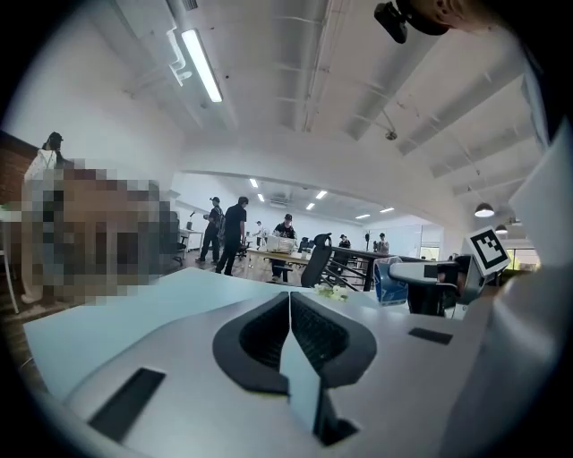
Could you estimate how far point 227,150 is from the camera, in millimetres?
about 2567 millimetres

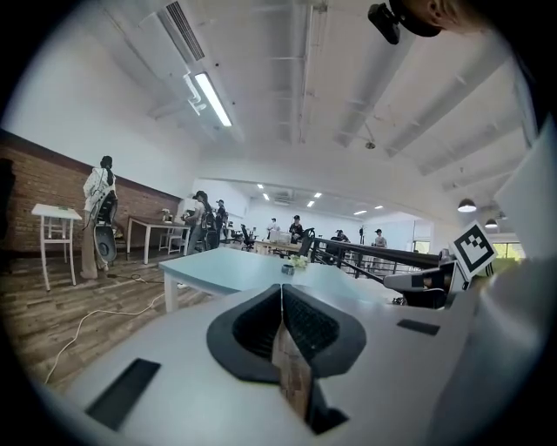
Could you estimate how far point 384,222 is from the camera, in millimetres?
about 4889 millimetres

